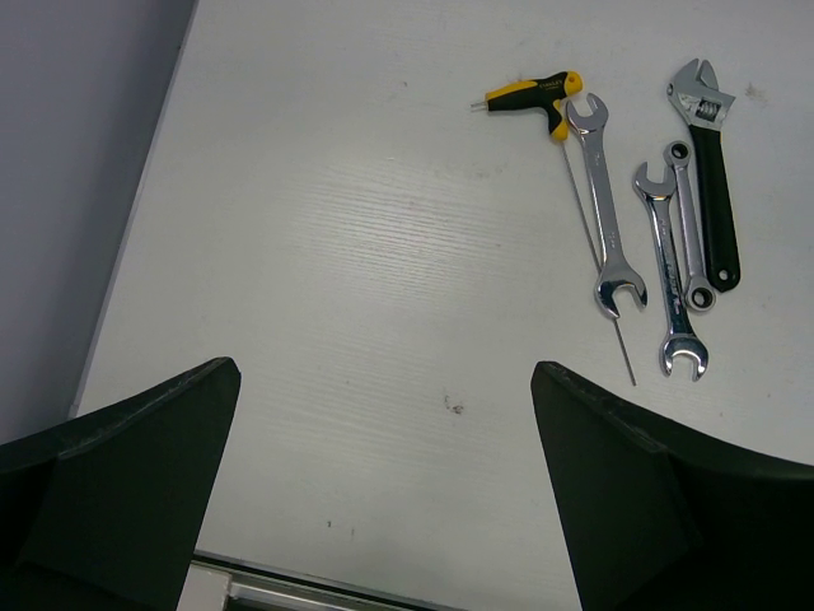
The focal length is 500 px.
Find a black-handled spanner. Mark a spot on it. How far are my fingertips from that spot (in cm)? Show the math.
Where the fingertips would meet: pixel (383, 370), depth ≈ 14.9 cm
Black-handled spanner: pixel (712, 191), depth ≈ 38.1 cm
Forward = object depth - fingertip depth = 38.1 - 14.9 = 23.2 cm
Right of the fingertips ≈ 24.7 cm
Down from the fingertips ≈ -11.1 cm
Distance = √(forward² + right² + down²) = √(23.2² + 24.7² + (-11.1)²) = 35.7 cm
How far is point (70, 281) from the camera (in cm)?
39.8
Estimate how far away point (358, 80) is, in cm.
41.2
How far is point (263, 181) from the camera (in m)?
0.401
